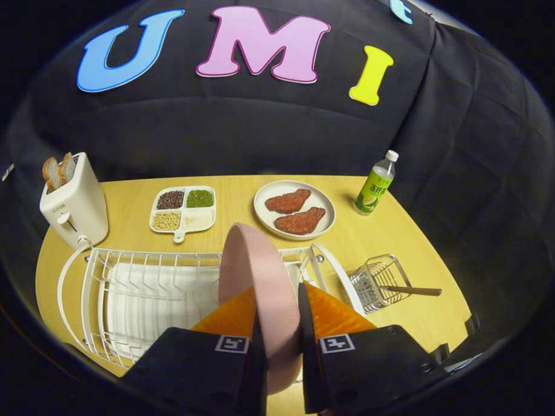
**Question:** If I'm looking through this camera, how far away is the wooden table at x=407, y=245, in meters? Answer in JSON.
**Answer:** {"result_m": 0.459}

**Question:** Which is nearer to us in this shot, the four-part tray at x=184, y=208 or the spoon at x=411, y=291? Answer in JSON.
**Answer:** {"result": "spoon"}

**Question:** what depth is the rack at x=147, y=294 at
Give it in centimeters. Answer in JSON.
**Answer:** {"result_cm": 25.3}

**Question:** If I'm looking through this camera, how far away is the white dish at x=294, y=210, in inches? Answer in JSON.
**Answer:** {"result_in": 18.9}

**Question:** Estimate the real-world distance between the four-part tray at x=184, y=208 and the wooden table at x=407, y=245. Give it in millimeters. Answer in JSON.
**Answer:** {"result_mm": 581}

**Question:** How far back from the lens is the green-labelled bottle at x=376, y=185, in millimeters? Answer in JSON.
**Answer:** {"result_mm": 456}

